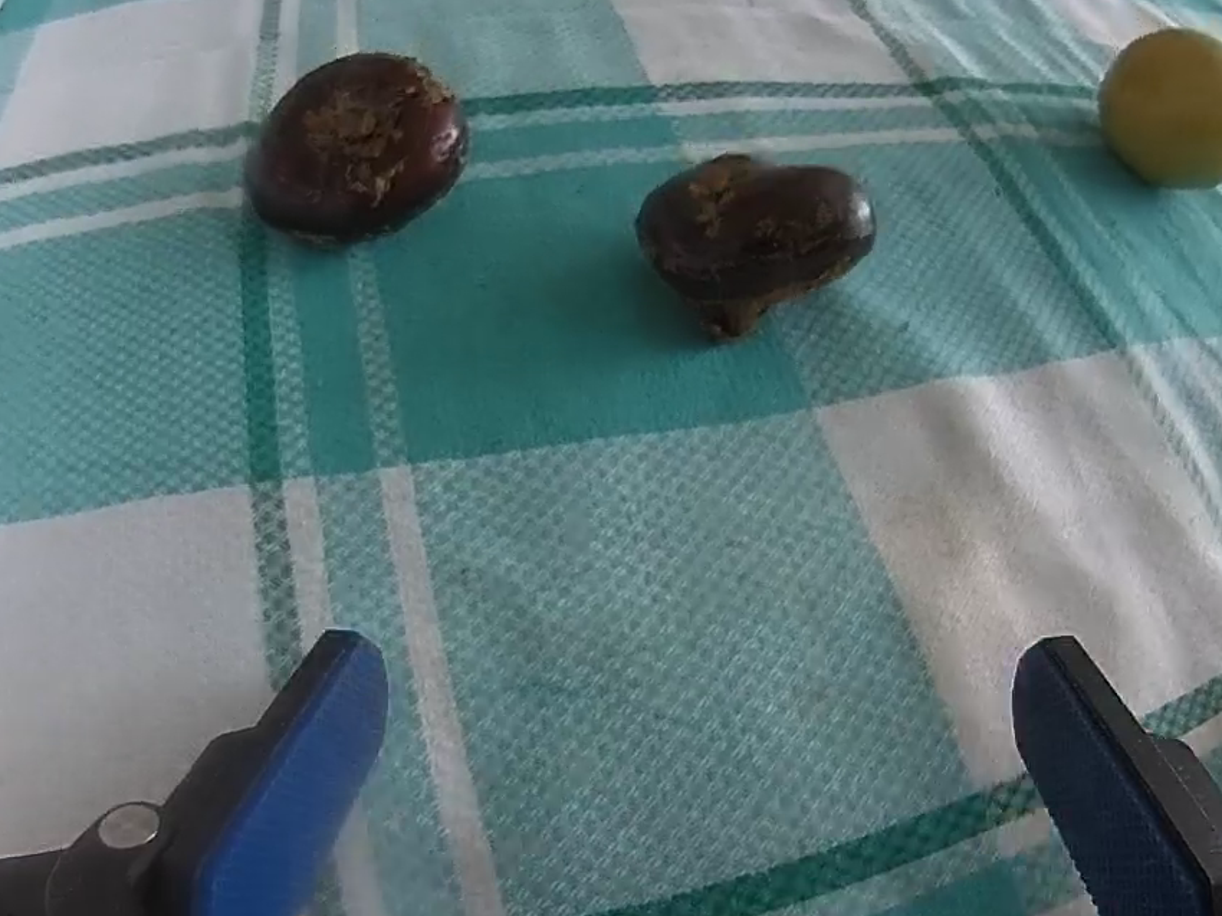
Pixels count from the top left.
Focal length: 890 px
Which way should a wrist camera swing, left or right, to re-center its view from the dark fruit at pixel (741, 232) to the yellow-green round fruit at pixel (1179, 102)? Format: JSON -> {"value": "right"}
A puck slides from the yellow-green round fruit at pixel (1179, 102) horizontally toward the right border of the image. Will it go over the image's central vertical line? Format: JSON -> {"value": "no"}
